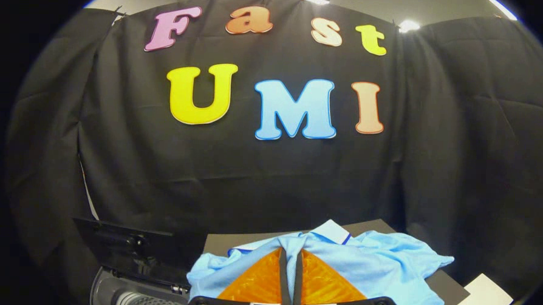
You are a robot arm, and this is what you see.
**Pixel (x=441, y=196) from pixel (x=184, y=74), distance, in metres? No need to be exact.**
1.36 m

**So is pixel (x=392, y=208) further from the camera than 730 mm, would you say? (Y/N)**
Y

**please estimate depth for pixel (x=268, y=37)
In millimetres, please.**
800 mm

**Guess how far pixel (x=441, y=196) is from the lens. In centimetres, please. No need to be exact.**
67 cm

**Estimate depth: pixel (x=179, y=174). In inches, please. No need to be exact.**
31 in

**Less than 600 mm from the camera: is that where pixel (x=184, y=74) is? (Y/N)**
N

